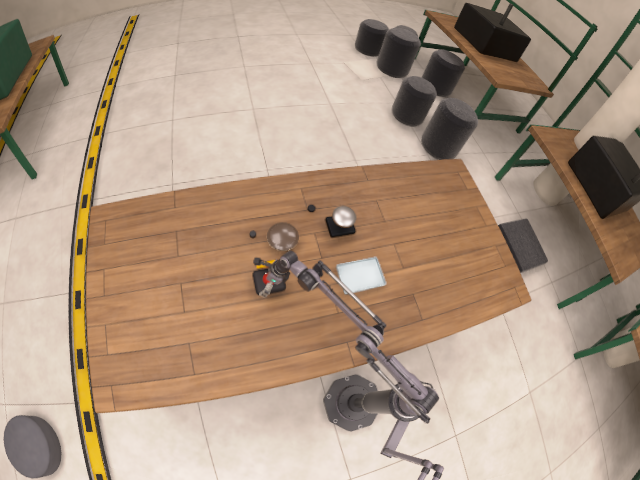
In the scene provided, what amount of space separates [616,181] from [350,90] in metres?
2.821

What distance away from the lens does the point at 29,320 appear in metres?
1.743

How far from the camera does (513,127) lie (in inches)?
147.27

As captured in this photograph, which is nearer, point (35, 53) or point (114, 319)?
point (114, 319)

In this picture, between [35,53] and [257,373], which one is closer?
[257,373]

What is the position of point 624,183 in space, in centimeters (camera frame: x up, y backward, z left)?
(44.7, -179.9, -241.1)

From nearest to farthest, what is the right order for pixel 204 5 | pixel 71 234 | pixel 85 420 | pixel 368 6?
pixel 85 420, pixel 71 234, pixel 204 5, pixel 368 6

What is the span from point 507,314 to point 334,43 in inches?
151.35

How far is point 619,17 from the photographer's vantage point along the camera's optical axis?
238.7cm

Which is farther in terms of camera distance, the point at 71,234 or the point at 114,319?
the point at 71,234

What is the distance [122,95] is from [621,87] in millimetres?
4994

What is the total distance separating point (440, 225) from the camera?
167.8 centimetres

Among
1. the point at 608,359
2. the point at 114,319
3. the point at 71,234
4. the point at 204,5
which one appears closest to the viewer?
the point at 114,319

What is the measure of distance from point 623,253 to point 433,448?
7.365 feet

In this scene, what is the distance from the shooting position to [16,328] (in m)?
1.684

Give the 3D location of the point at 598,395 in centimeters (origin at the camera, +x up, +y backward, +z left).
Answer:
(-151.6, -215.0, -271.6)

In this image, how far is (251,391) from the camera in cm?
116.3

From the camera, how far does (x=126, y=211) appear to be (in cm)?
142.1

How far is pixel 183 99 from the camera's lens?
2969 millimetres

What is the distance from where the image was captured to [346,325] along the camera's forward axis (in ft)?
4.426

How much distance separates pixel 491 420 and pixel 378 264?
1.668 metres

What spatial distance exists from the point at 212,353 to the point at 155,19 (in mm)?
5015

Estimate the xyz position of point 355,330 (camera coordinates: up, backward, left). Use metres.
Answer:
(-0.380, -1.345, -0.149)
